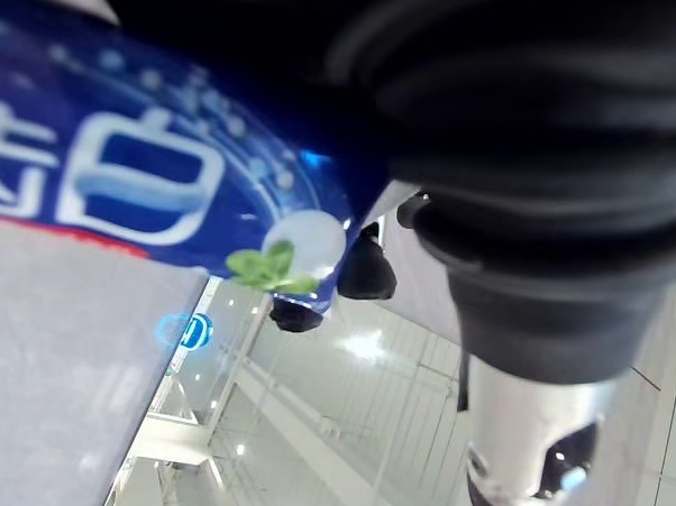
What distance is there between the point located at x=151, y=158 and pixel x=250, y=263? Give it in mm. Use a full sentence. -> The 3D distance between the point located at x=151, y=158 and pixel x=250, y=263 comes to 29 mm.
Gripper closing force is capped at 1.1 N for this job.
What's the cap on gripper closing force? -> 1.1 N
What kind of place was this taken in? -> A brightly lit indoor space with a high white ceiling.
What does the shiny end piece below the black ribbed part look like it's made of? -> It looks like polished metal, or plastic with a chrome finish.
the depth at pixel x=549, y=362? Give it in mm. Use a full sentence. -> The depth of pixel x=549, y=362 is 72 mm.
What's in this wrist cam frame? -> A blue package with white lettering and a green leaf graphic is close to the camera at upper left, beside a black ribbed part with a silver end, with a bright ceiling behind.
How far away from the viewer does the point located at x=151, y=158 sit? Give it in mm. Use a full sentence. -> The z-distance from the camera to the point located at x=151, y=158 is 65 mm.
